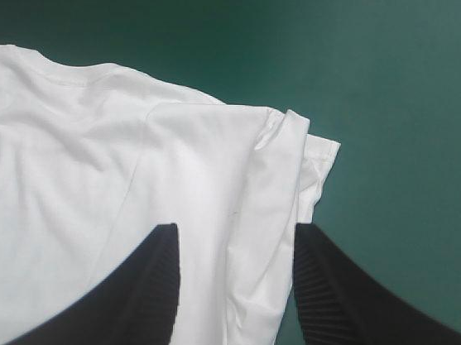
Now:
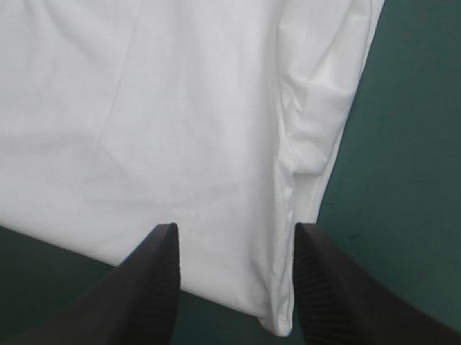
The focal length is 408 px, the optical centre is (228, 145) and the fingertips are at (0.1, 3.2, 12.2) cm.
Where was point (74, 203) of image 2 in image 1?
out of view
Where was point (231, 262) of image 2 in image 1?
out of view
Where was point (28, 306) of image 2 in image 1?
out of view
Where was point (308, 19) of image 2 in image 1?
[249, 247]
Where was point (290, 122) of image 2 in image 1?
[231, 337]
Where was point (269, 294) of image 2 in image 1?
out of view
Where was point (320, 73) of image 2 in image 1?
[257, 293]
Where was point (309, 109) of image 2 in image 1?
[247, 326]
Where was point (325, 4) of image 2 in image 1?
[262, 236]
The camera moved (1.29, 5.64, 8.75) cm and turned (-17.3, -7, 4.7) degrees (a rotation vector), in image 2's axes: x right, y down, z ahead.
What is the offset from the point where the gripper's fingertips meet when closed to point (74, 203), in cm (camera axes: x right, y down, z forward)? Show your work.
Same point in image 1: out of view, so can't triangulate
Depth ≈ 28.8 cm
Right of the camera = (x - centre x) × depth / focal length = (74 - 228) × 28.8 / 408 = -10.9 cm
Down from the camera = (y - centre y) × depth / focal length = (203 - 145) × 28.8 / 408 = 4.1 cm
From the fingertips = (right, down, depth) - fingertips = (-10.9, 4.1, 28.8) - (0.1, 3.2, 12.2) = (-11.0, 0.9, 16.6) cm
Would the fingertips close on that exact spot? no
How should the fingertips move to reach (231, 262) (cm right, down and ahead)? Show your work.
Same point in image 1: out of view, so can't triangulate
Depth ≈ 25.2 cm
Right of the camera = (x - centre x) × depth / focal length = (231 - 228) × 25.2 / 408 = 0.2 cm
Down from the camera = (y - centre y) × depth / focal length = (262 - 145) × 25.2 / 408 = 7.2 cm
From the fingertips = (right, down, depth) - fingertips = (0.2, 7.2, 25.2) - (0.1, 3.2, 12.2) = (0.1, 4.0, 13.0) cm
Would the fingertips close on that exact spot? no
